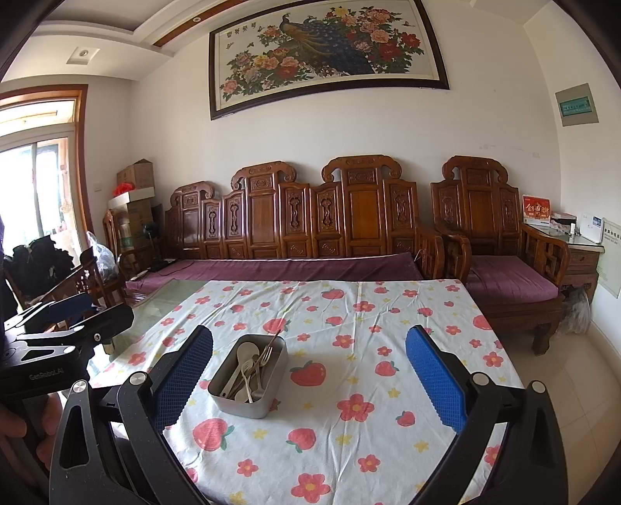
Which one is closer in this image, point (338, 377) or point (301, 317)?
point (338, 377)

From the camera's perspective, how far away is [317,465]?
0.280 m

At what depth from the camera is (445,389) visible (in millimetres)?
73

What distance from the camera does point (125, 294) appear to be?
4.997 ft

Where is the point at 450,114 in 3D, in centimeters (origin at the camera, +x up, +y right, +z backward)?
(99.3, 94.9, -117.2)

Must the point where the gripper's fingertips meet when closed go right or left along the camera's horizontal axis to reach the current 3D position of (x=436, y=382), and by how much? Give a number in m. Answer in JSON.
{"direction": "right", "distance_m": 0.052}

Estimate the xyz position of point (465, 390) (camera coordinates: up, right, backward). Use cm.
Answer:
(-4.6, 5.5, -6.3)

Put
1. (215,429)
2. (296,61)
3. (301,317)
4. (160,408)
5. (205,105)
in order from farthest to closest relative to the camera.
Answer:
(205,105)
(296,61)
(301,317)
(215,429)
(160,408)

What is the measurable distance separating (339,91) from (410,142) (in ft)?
1.947

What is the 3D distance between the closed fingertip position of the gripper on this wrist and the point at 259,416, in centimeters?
36.9

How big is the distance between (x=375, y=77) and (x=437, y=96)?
0.445m

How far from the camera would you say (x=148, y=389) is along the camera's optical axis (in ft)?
0.207

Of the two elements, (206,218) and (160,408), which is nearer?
(160,408)

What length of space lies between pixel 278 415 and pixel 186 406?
207 mm

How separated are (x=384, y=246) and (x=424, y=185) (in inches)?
19.69

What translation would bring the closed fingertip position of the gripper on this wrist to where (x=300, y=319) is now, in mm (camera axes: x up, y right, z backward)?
(-136, -27, -585)

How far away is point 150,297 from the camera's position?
37.25 inches

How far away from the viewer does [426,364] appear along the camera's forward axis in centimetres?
9.2

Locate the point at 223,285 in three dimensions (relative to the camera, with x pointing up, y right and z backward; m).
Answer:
(-0.102, -0.382, -1.016)

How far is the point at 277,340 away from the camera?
0.553 m

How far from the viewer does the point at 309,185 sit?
1559 millimetres

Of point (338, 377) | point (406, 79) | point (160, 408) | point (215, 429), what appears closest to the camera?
point (160, 408)

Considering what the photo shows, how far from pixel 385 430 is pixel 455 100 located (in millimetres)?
1818

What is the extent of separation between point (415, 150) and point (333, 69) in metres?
0.801

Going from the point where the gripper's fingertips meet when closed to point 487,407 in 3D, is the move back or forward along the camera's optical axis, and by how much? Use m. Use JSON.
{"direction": "back", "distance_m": 0.079}

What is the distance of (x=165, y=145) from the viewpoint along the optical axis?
178.2cm

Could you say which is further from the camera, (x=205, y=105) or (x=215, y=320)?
(x=205, y=105)
